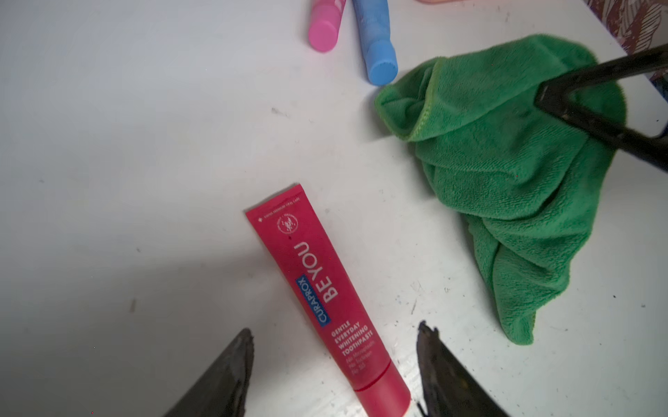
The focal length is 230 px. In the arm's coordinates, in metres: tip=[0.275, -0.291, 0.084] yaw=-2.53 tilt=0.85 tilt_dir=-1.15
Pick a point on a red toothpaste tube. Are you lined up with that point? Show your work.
Red toothpaste tube: pixel (317, 289)
Where the gripper would land if lowered straight down: (314, 323)
Error right in the image ≈ 0.001 m
Error up in the image ≈ 0.019 m
Image right, in the arm's axes = (cos(yaw), sin(yaw)) = (cos(-2.53), sin(-2.53)) = (-0.819, -0.574)
Image up, in the arm's axes = (-sin(yaw), cos(yaw)) = (0.574, -0.819)
Move = error right × image right + error up × image up = 0.001 × (-0.819, -0.574) + 0.019 × (0.574, -0.819) = (0.010, -0.016) m
Goal = tip + move = (0.275, -0.291) + (0.010, -0.016) = (0.285, -0.307) m
Length of the move = √(0.010² + (-0.016)²) = 0.019 m
Lined up (within 0.02 m)? 0.019 < 0.02, so yes
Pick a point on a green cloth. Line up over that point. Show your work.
Green cloth: pixel (506, 181)
Where the gripper would land if lowered straight down: (314, 323)
Error right in the image ≈ 0.114 m
Error up in the image ≈ 0.079 m
Image right, in the arm's axes = (cos(yaw), sin(yaw)) = (cos(-2.53), sin(-2.53)) = (-0.819, -0.574)
Image up, in the arm's axes = (-sin(yaw), cos(yaw)) = (0.574, -0.819)
Move = error right × image right + error up × image up = 0.114 × (-0.819, -0.574) + 0.079 × (0.574, -0.819) = (-0.048, -0.130) m
Goal = tip + move = (0.275, -0.291) + (-0.048, -0.130) = (0.227, -0.421) m
Length of the move = √((-0.048)² + (-0.130)²) = 0.139 m
Lined up to begin with (within 0.02 m)? 0.139 ≥ 0.02, so no
